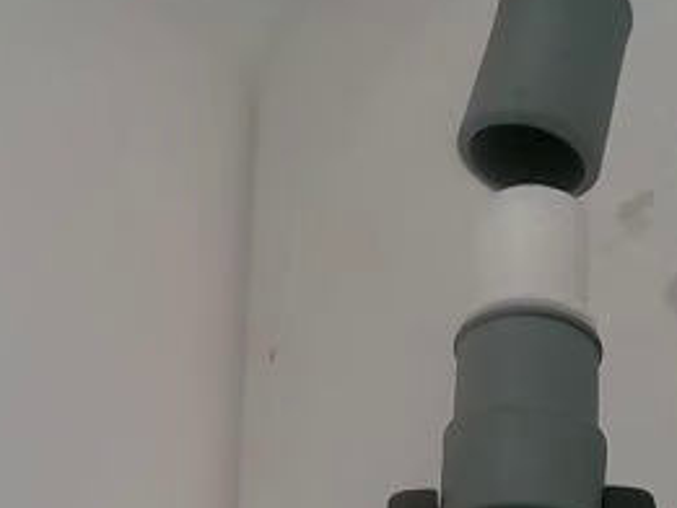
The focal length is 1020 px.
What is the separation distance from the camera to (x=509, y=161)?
0.181m

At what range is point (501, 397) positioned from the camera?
151 millimetres

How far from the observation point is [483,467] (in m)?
0.146

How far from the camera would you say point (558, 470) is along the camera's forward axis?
0.472 ft

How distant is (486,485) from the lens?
144 millimetres

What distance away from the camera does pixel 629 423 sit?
0.996 ft
